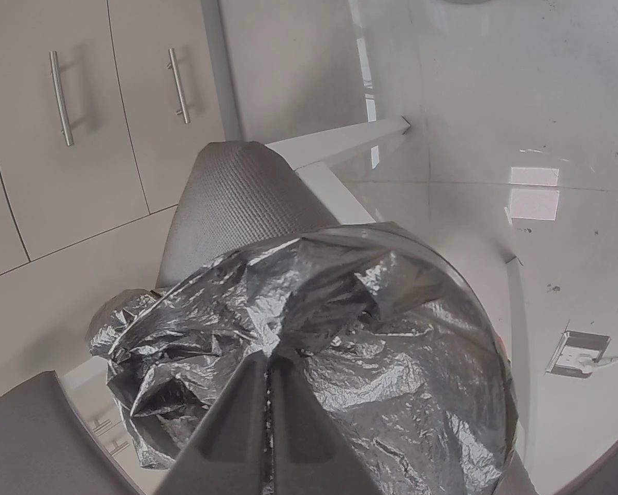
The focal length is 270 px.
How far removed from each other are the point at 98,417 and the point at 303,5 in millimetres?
939

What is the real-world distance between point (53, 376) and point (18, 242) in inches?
7.95

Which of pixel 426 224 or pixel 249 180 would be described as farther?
pixel 426 224

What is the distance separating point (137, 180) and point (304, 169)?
0.382m

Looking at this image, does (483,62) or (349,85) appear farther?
(349,85)

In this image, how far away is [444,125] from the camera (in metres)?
0.424

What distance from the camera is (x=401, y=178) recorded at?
509 mm

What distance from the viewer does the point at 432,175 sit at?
47.4cm

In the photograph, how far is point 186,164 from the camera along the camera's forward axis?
485 mm

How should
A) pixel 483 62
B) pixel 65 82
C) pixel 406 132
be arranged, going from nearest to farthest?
1. pixel 65 82
2. pixel 483 62
3. pixel 406 132

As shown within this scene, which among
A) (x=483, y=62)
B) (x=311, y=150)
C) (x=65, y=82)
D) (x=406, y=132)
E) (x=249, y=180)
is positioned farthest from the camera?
(x=406, y=132)

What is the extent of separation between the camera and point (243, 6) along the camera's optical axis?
0.488 meters

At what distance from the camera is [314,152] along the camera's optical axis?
193 mm

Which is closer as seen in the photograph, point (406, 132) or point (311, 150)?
point (311, 150)

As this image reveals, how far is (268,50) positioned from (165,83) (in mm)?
259

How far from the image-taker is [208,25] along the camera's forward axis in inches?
19.79

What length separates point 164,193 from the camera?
45.4cm

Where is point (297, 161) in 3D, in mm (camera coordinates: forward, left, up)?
(173, 7, 57)

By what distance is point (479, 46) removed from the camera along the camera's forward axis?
332 mm

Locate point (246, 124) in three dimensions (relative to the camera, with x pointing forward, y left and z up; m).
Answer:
(0.647, 0.160, 0.324)

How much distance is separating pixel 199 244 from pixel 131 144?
0.377 m

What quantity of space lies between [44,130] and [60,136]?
0.088ft

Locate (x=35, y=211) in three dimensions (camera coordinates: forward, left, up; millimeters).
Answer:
(264, 394, 43)
